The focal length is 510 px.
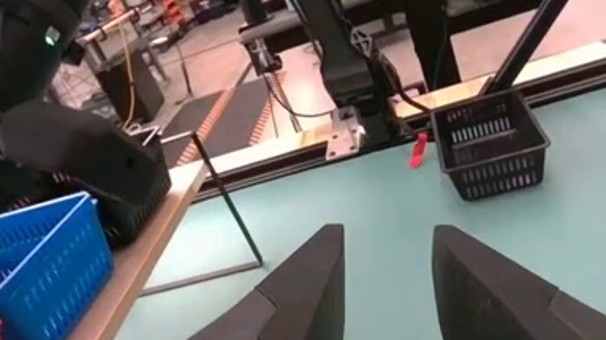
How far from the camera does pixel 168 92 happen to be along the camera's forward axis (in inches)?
165.20

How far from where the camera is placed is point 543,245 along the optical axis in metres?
0.455

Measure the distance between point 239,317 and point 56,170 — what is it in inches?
6.39

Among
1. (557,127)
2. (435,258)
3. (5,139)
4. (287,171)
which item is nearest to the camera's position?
(435,258)

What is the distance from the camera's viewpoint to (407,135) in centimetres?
71.5

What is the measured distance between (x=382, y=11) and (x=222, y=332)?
962 millimetres

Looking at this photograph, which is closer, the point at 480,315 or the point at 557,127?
the point at 480,315

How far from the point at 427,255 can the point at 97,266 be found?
30.0cm

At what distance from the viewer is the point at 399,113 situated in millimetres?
743

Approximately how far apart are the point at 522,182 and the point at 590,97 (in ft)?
0.665

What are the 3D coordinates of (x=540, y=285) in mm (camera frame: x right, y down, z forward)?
(35, 17, 74)

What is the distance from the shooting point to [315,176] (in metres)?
0.740

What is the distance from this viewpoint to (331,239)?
9.6 centimetres

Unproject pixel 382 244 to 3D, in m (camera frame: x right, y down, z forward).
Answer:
(0.087, 0.080, 0.553)

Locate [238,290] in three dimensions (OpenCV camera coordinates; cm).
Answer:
(-7.1, 13.4, 58.3)

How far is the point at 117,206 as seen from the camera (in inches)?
16.68

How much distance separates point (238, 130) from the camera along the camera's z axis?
121.40 inches

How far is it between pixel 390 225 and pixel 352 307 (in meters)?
0.120

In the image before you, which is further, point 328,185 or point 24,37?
point 328,185

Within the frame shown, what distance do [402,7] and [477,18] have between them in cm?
13.9

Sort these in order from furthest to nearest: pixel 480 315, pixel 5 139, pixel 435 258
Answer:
1. pixel 5 139
2. pixel 435 258
3. pixel 480 315

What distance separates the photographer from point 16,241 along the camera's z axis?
42.8cm

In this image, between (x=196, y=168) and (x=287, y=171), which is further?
(x=287, y=171)
